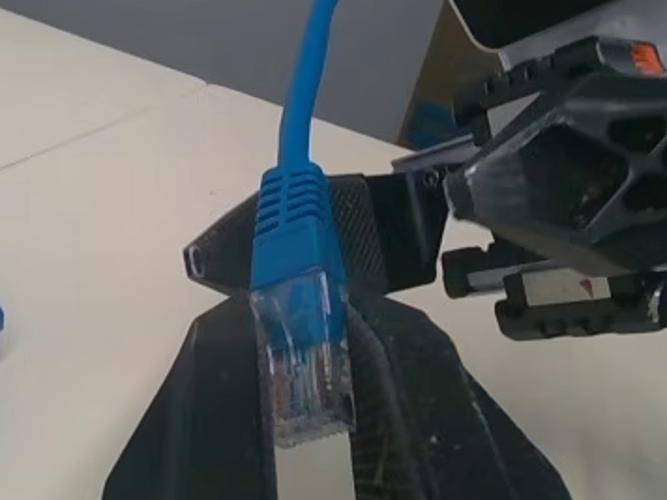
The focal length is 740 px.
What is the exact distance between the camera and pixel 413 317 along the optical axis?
0.09m

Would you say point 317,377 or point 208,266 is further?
point 208,266

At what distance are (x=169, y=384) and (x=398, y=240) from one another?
11.2 cm

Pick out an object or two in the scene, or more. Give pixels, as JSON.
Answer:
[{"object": "blue cable", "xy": [302, 278]}]

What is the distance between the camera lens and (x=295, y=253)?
0.334ft

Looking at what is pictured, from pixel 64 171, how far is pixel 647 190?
365 millimetres

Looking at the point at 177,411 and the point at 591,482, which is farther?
the point at 591,482

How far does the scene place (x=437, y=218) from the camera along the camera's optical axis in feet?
0.62

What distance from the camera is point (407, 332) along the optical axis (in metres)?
0.08

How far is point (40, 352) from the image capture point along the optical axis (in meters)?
0.27

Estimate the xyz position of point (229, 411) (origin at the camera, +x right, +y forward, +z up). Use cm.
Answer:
(-1.0, 6.9, -1.5)

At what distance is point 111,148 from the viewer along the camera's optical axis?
1.532ft

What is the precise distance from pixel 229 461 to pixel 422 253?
0.13 meters

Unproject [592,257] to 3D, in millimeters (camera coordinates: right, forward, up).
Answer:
(41, 124, -1)

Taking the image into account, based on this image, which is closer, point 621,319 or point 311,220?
point 311,220

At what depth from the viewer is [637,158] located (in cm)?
12.0

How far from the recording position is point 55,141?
1.490 ft

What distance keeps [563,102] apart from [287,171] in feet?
0.14
